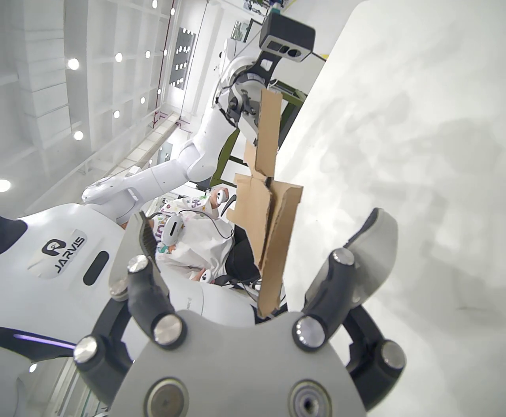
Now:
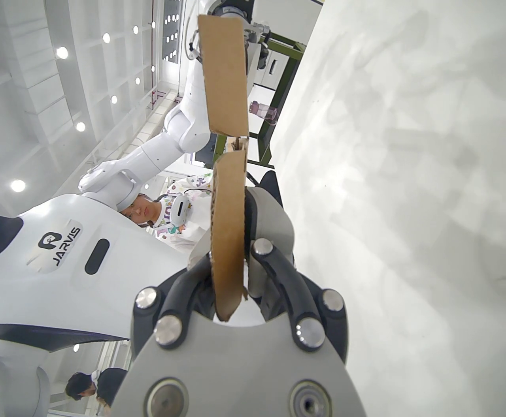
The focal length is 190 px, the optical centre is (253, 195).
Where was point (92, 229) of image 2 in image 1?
[95, 240]
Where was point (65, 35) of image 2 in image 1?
[79, 48]
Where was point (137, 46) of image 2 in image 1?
[147, 68]
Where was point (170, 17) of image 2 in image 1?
[182, 48]
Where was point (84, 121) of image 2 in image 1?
[83, 130]
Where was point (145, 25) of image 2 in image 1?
[157, 51]
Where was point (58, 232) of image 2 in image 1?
[63, 240]
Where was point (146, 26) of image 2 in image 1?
[158, 52]
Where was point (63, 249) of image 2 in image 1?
[66, 257]
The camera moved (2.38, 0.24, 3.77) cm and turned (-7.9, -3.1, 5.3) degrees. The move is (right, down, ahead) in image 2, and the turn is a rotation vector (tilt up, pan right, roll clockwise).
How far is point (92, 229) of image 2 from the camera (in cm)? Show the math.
Match in image 1: (95, 240)
Lens distortion: too large to triangulate
Depth by eye ≈ 34.2 cm
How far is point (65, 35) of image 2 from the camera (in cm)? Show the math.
Match in image 1: (79, 48)
Lens distortion: too large to triangulate
Depth by eye ≈ 299.8 cm
